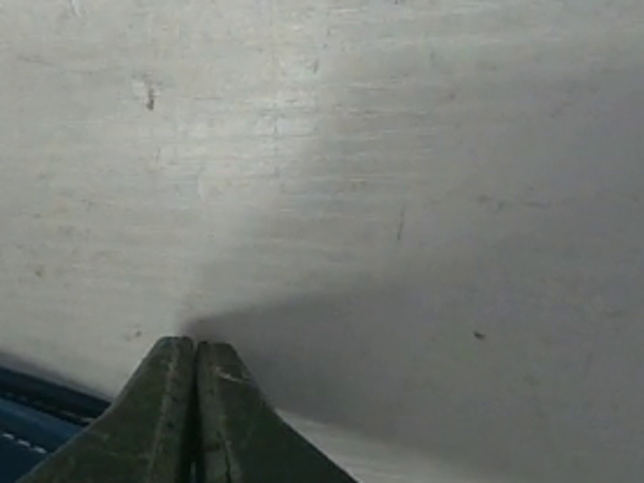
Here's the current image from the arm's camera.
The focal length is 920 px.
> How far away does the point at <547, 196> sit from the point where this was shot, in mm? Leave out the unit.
122
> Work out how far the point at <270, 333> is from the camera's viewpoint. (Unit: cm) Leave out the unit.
14.3
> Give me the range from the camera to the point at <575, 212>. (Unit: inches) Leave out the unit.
4.8
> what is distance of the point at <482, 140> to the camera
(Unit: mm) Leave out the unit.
121
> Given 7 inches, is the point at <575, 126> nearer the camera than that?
yes
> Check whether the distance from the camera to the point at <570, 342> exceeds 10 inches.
no
